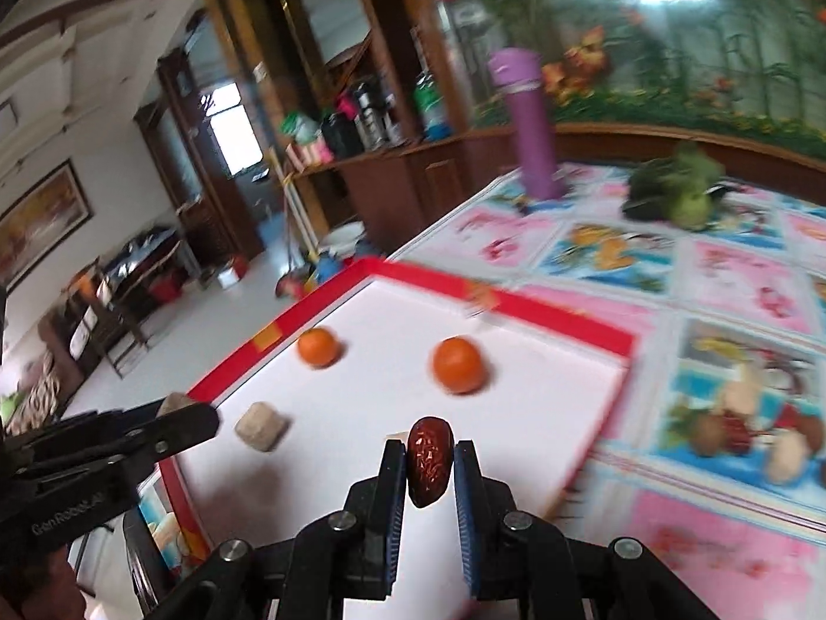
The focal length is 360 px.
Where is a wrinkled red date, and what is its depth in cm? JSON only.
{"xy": [431, 435], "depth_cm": 12.4}
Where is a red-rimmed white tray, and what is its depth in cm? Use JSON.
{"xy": [559, 366], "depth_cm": 22.3}
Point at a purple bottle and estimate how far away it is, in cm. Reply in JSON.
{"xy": [516, 68], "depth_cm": 33.8}
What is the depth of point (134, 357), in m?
2.459
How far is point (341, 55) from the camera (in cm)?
159.8
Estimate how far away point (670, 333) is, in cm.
21.8
